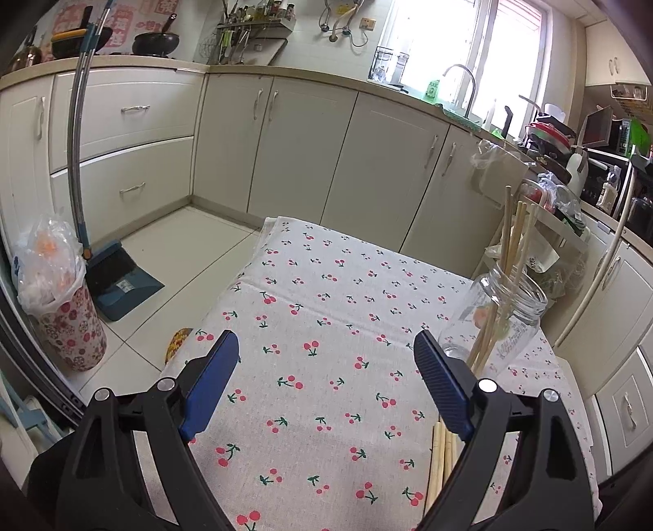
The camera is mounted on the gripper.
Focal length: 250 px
Prompt: Quick one: depth of pixel (x=185, y=297)? Report lengths in millimeters.
Response: 754 millimeters.

Prompt: depth of pixel (x=129, y=272)
Report lengths in millimeters.
Response: 588 millimeters.

Prompt: Next, the distance between pixel (x=190, y=206) and pixel (x=360, y=63). Report lengths in millimeters.
Response: 1301 millimeters.

Prompt: Which is more close to camera, pixel (x=497, y=147) or pixel (x=256, y=124)?
Response: Pixel (x=497, y=147).

Prompt: From the camera, how far is pixel (x=360, y=63)? Report lengths in millimeters.
Response: 1127 millimeters.

Prompt: how far away is pixel (x=190, y=206) from the camera in this shot
Report lengths in millimeters.
Response: 1250 millimeters.

Prompt: What is the depth value of pixel (x=305, y=476)? Report lengths in millimeters.
Response: 117 millimeters.

